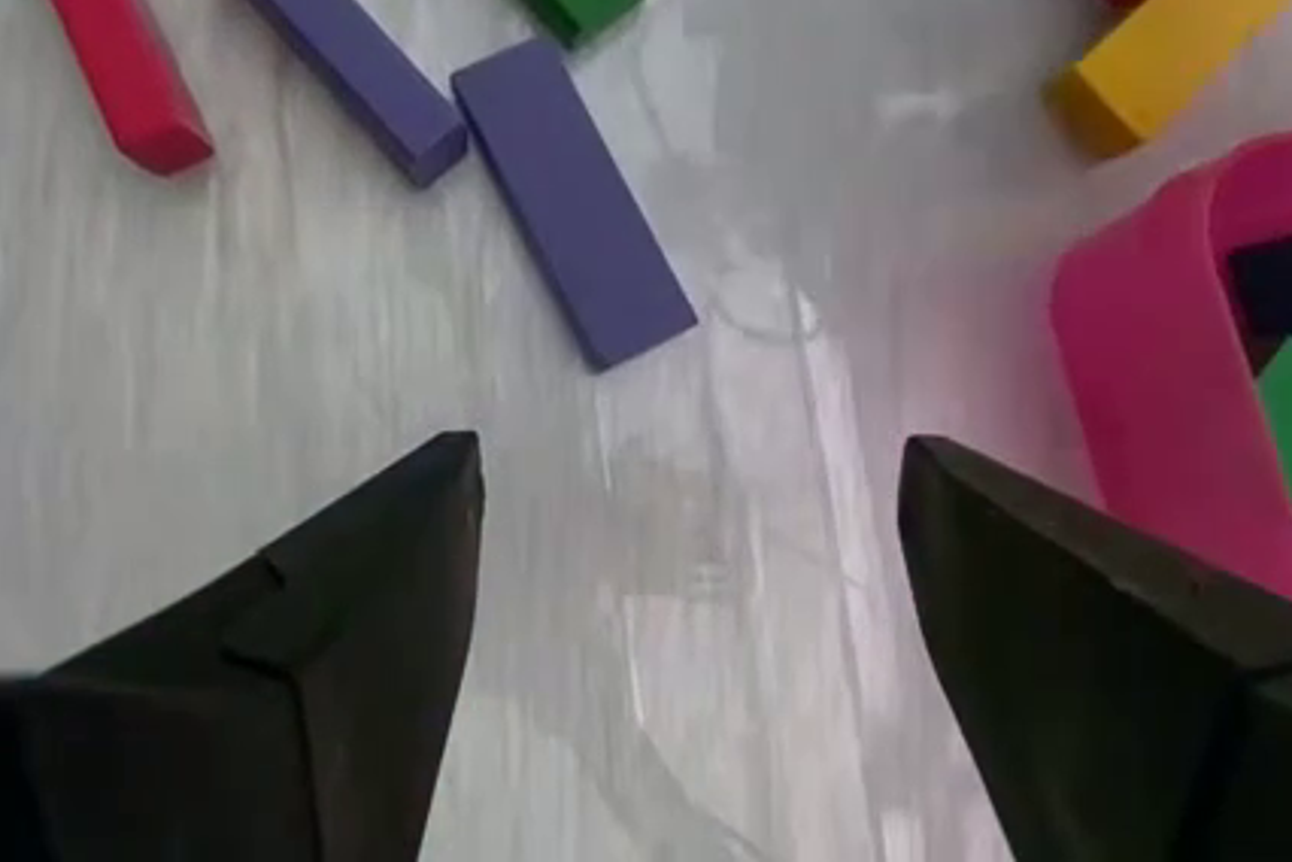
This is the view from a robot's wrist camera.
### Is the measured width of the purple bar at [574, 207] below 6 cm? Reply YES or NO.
YES

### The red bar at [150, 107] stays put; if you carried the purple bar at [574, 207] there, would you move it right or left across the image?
left

